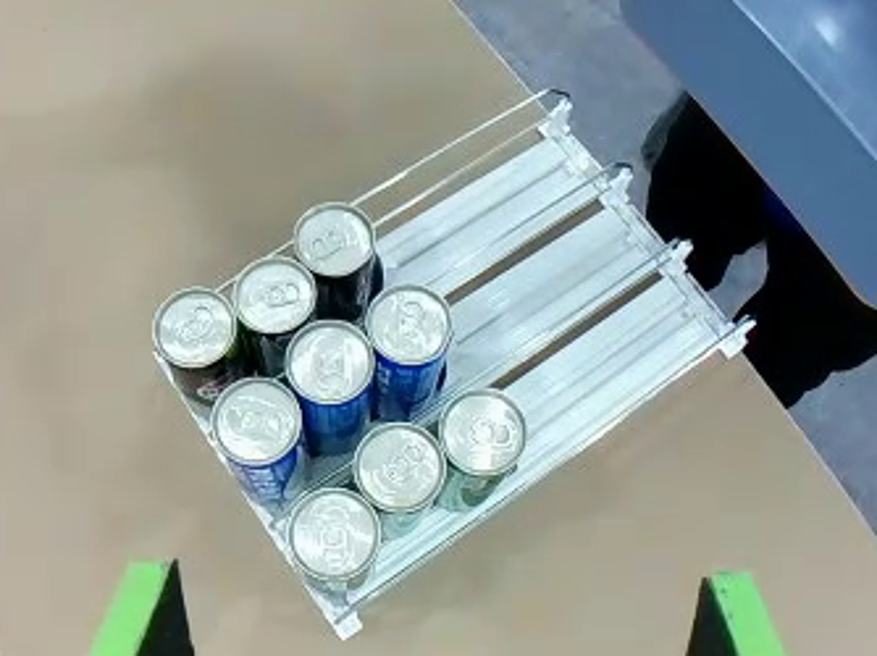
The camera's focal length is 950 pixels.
Input: Which way should the gripper drift, right or left, to bump into the dispenser?
Output: right
Input: Is the strip of image to the left of the bin located at (873,66) narrower than the strip to its right?
Output: no
Input: If you had to point to where the bin located at (873,66) isn't, would you point left or right of centre?
Output: left
Input: If the dispenser gets towed away from the middle of the image, which side goes last, left or right?
Output: left
